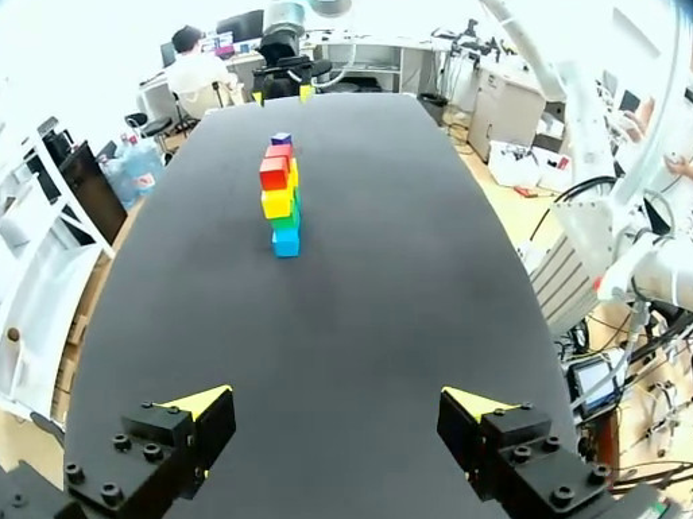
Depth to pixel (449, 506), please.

18.2 cm

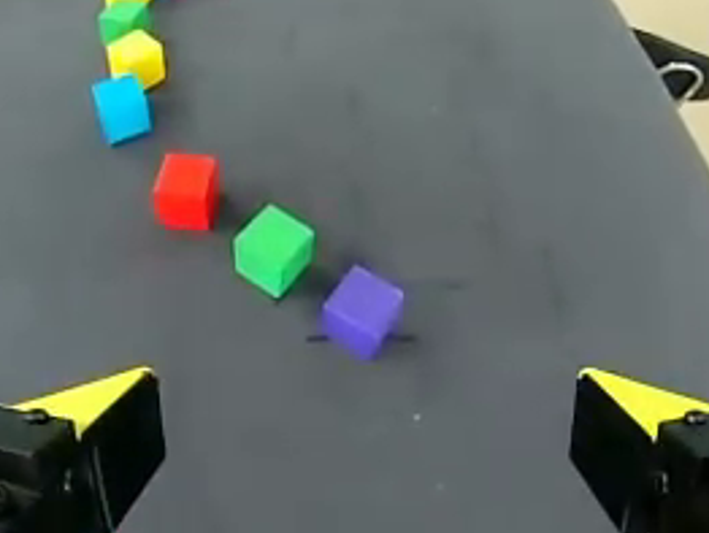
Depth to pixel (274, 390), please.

27.4 cm

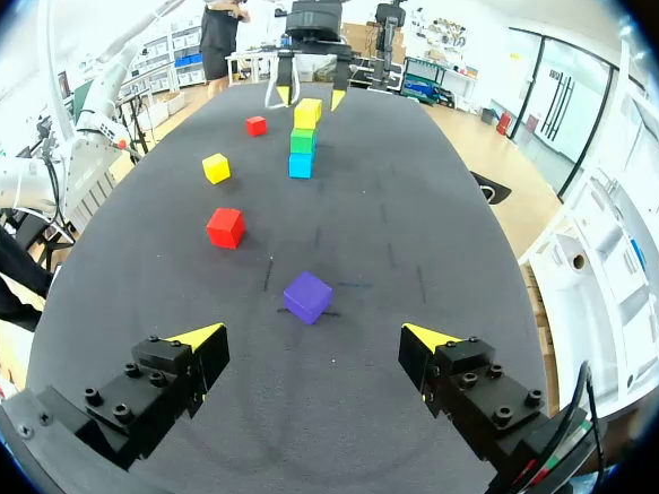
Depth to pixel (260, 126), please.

40.7 cm

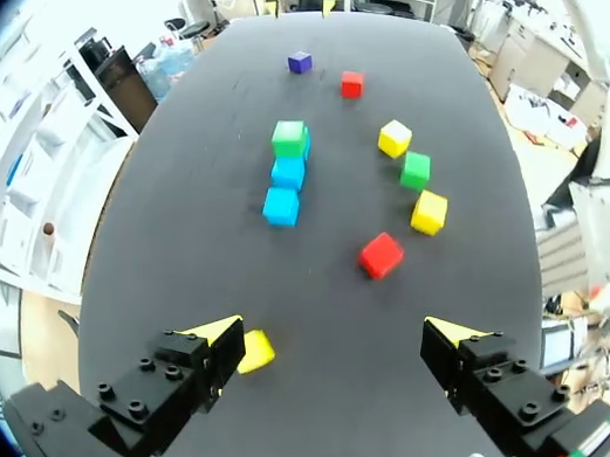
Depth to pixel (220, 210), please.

29.6 cm

